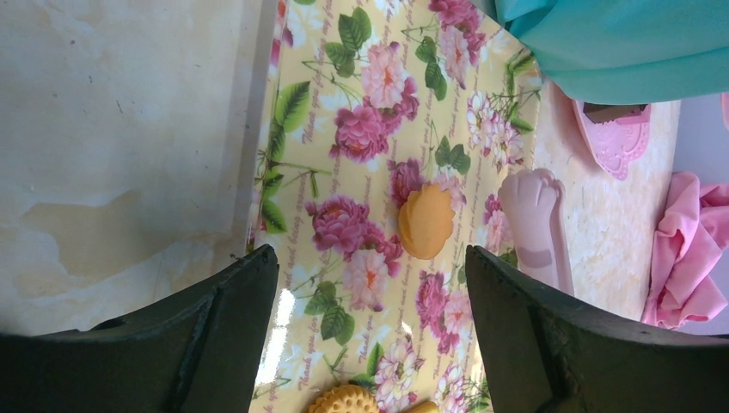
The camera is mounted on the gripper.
If this photo were printed and then turned round through a half circle, which side would the teal cloth at (628, 52) be on, left or right? -> left
In a left-right mirrored copy of this photo, which side shows the teal cloth at (628, 52), left or right? -> left
